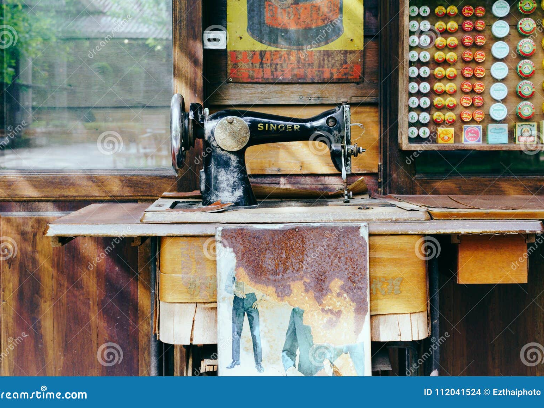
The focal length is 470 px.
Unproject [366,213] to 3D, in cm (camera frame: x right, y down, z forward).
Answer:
(32, 3, 157)

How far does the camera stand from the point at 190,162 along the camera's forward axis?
2.22 m

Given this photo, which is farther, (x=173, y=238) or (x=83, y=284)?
(x=83, y=284)

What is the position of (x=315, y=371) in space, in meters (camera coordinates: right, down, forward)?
(0.14, 0.55, 1.53)

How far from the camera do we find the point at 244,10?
7.42ft

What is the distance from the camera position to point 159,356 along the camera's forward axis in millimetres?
2014

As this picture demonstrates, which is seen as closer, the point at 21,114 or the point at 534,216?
the point at 534,216

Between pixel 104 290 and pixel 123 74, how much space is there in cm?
106

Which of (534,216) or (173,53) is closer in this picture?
(534,216)

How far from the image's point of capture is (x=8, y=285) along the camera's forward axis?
2.25 m

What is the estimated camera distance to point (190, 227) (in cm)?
150

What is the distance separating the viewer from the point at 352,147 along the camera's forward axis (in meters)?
1.73

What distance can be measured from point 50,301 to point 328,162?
152cm

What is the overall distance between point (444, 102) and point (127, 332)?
73.4 inches

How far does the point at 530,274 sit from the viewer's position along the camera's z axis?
2.31 metres

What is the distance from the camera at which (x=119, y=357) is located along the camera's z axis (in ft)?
7.49

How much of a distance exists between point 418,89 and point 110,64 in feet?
4.84

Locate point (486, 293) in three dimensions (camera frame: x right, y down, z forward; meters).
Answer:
(1.06, 0.44, 2.32)

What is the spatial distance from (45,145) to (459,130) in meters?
1.98

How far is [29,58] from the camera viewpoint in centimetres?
225

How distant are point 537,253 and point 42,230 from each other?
241 centimetres
